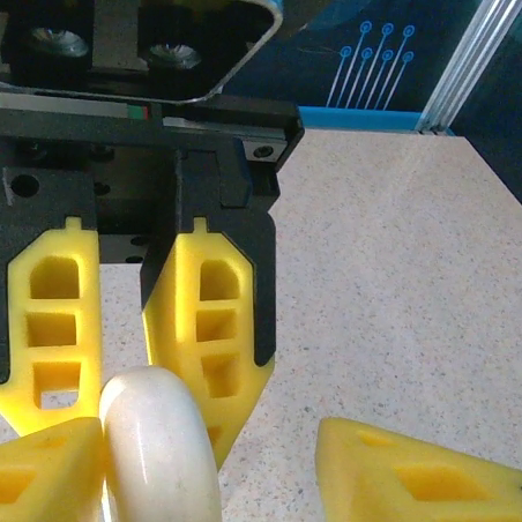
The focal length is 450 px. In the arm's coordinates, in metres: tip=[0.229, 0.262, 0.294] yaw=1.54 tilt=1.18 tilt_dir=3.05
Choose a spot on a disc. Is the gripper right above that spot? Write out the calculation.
Disc: pixel (159, 454)
Spot straight below the gripper: (211, 440)
Offset right in the picture ≈ -0.011 m
Offset up in the picture ≈ -0.006 m
Picture right, in the arm's axes = (cos(yaw), sin(yaw)) = (cos(1.54), sin(1.54)) = (0.031, 1.000)
Picture up, in the arm's axes = (-sin(yaw), cos(yaw)) = (-1.000, 0.031)
Move = offset right × picture right + offset up × picture up = -0.011 × (0.031, 1.000) + (-0.006) × (-1.000, 0.031) = (0.006, -0.011) m
New position = tip + move = (0.229, 0.262) + (0.006, -0.011) = (0.235, 0.251) m
Distance to move = √(0.006² + (-0.011)²) = 0.013 m
Lined up (within 0.02 m)? 0.013 < 0.02, so yes
